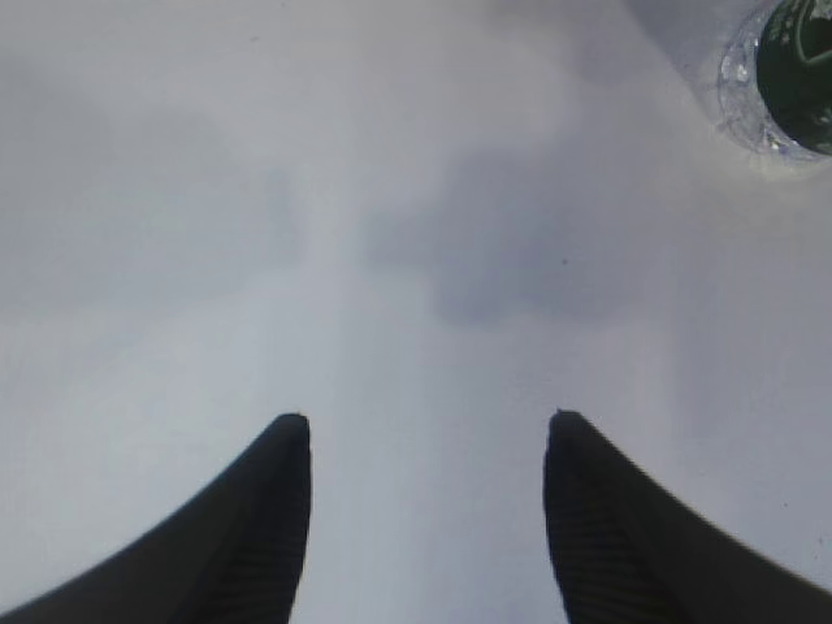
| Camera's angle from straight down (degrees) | 8 |
